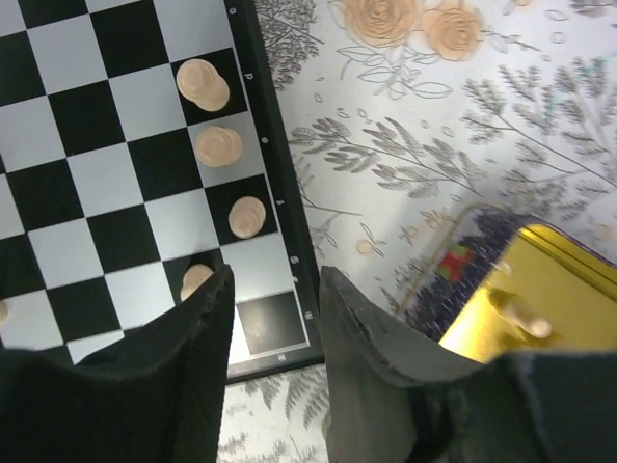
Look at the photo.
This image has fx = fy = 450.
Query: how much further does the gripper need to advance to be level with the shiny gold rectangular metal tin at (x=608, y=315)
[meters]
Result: 0.04m
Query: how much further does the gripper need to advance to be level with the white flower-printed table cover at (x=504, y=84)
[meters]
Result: 0.13m
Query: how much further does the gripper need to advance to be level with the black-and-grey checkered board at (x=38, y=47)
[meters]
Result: 0.12m
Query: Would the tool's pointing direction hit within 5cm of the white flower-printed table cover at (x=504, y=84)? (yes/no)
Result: No
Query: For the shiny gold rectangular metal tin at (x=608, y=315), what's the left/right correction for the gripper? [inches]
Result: 7in to the right
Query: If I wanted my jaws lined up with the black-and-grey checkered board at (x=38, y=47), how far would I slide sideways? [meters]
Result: 0.12m to the left
